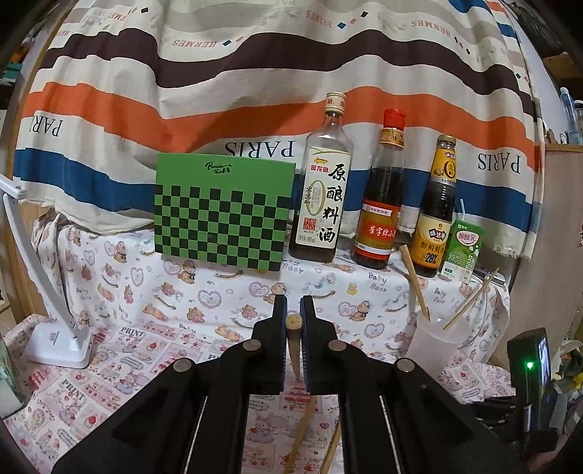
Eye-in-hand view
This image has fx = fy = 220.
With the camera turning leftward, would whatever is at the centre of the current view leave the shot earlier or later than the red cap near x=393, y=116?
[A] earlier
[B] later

[B] later

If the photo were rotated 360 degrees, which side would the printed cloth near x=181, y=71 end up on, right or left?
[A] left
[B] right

[A] left

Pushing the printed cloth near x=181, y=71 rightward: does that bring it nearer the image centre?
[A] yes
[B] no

[A] yes

